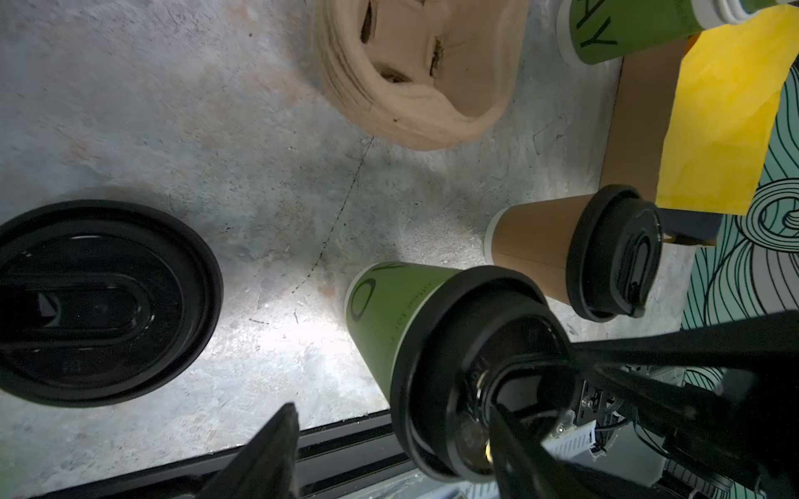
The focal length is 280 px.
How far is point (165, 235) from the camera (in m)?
0.133
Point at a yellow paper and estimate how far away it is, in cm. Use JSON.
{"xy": [695, 161], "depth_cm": 34.7}
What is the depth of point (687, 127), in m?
0.324
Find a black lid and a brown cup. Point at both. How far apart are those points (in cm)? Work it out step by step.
Black lid: pixel (112, 277), depth ≈ 12.0 cm
Brown cup: pixel (584, 245), depth ≈ 16.9 cm
Difference in the image plane ≈ 23.6 cm
Depth difference = 16.9 − 12.0 = 4.9 cm
Total distance = √(difference in the image plane² + depth difference²) = √(23.6² + 4.9²) = 24.1 cm
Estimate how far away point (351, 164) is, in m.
0.191
